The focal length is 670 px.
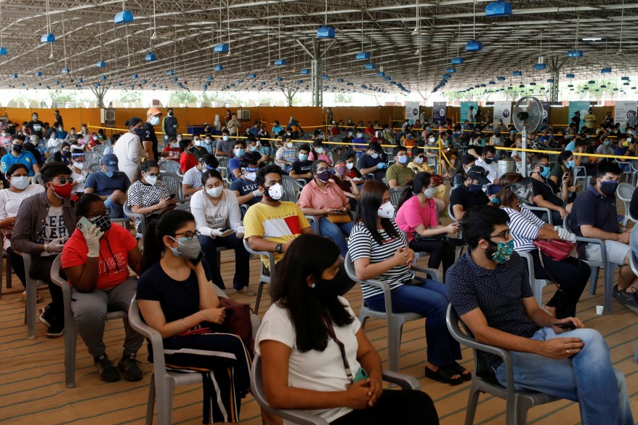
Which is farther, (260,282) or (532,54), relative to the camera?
(532,54)

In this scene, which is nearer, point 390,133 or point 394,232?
point 394,232

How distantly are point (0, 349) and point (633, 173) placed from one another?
11035 mm

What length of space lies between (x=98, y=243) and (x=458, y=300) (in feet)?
6.63

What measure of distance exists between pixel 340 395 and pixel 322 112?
2405 centimetres

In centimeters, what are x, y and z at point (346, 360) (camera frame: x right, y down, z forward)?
(10, 54, 242)

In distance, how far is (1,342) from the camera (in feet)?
15.1

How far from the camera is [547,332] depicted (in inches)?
118

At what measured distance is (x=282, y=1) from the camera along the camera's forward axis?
20.0 m

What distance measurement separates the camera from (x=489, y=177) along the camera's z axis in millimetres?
9517

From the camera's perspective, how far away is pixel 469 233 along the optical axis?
3.07 m

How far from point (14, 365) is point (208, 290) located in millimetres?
1777

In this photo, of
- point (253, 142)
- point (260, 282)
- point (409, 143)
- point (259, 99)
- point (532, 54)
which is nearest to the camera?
point (260, 282)

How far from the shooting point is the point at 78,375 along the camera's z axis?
13.1ft

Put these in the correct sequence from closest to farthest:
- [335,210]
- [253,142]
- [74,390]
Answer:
[74,390], [335,210], [253,142]

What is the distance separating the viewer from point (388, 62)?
41.0m

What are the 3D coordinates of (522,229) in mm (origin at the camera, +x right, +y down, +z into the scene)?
(1474, 121, 4791)

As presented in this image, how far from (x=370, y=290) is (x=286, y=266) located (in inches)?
62.9

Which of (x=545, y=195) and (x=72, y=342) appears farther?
(x=545, y=195)

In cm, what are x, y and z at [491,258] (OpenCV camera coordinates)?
(79, 21, 302)

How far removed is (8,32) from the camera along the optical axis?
99.1ft

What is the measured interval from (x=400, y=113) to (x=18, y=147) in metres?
27.7

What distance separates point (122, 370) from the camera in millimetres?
3985
